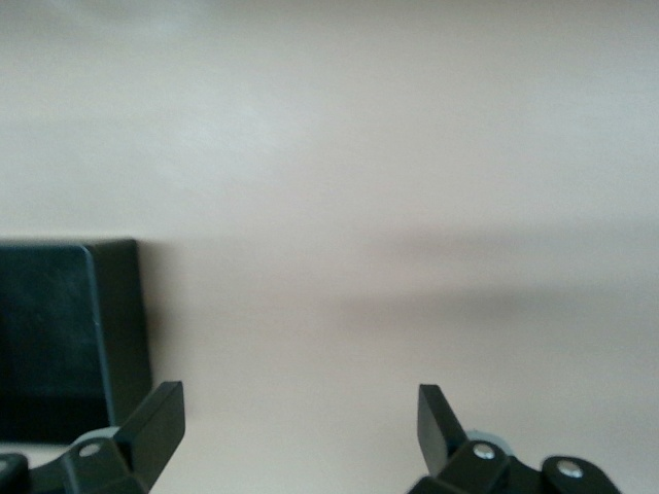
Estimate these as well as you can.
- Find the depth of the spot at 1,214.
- 0.517 metres.
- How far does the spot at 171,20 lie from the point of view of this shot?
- 0.455 metres.
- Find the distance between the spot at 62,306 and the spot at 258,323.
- 0.261 metres.
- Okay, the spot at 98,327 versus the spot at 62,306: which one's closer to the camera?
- The spot at 98,327.
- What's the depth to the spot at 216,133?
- 0.472 metres.
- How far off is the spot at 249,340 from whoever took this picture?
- 0.510 metres.
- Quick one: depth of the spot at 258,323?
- 0.505 metres.
